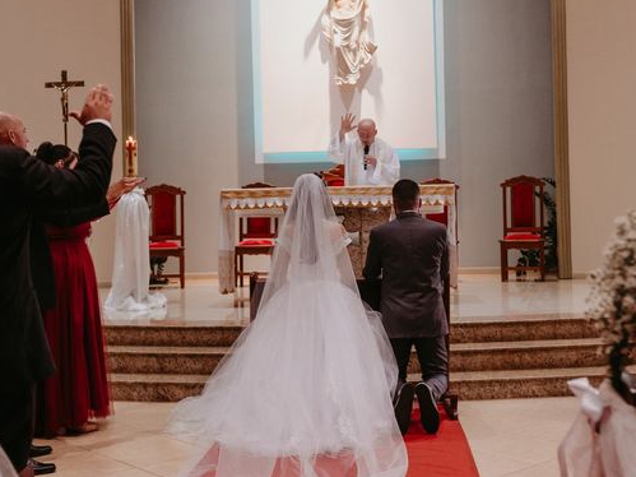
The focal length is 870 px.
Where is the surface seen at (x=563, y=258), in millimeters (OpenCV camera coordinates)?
(3038, 243, 10707)

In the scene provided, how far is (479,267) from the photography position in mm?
11900

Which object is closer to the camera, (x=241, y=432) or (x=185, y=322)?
(x=241, y=432)

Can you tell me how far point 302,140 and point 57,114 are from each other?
319cm

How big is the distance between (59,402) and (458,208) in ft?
23.9

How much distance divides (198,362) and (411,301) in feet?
7.07

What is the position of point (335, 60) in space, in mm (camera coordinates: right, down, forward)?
(239, -2384, 11558)

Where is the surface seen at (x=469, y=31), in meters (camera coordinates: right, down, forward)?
(2.10, -2.86, 11.90)

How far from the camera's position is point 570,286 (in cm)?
986

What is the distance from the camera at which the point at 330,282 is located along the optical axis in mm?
5251

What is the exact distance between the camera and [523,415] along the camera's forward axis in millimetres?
5961

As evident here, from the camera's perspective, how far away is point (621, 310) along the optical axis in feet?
6.15

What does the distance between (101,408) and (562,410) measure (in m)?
3.16

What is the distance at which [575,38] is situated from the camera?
34.6 feet

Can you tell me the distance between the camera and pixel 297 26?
11686mm

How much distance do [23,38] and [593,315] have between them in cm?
1020

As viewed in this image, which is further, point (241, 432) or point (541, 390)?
point (541, 390)

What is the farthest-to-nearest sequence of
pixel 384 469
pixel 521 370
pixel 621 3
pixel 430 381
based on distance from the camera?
pixel 621 3, pixel 521 370, pixel 430 381, pixel 384 469

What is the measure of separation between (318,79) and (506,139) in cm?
271

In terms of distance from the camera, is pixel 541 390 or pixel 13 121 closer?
pixel 13 121

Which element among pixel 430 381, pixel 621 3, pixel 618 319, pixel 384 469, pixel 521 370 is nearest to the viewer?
pixel 618 319

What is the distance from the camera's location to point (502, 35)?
11.9 m

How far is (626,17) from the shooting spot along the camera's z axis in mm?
10417
